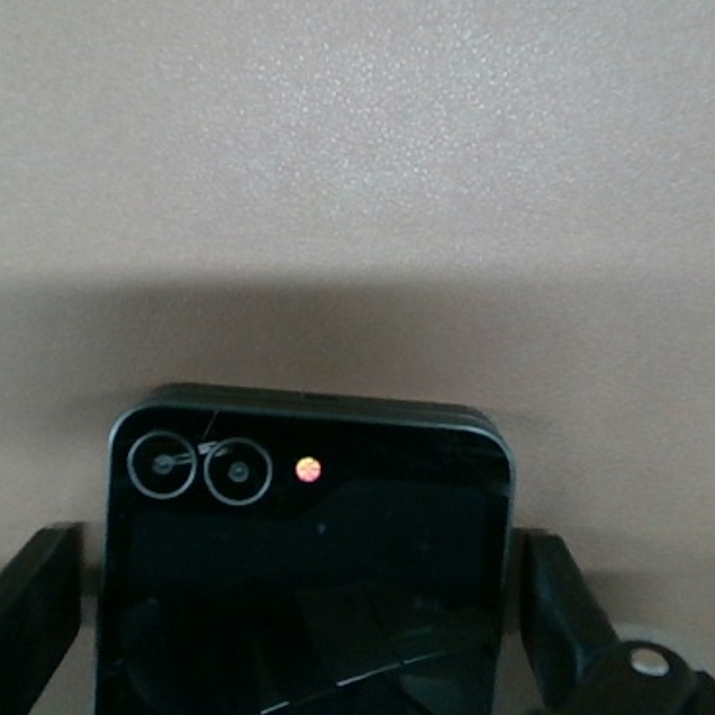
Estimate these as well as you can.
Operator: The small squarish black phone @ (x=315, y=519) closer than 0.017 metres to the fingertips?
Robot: no
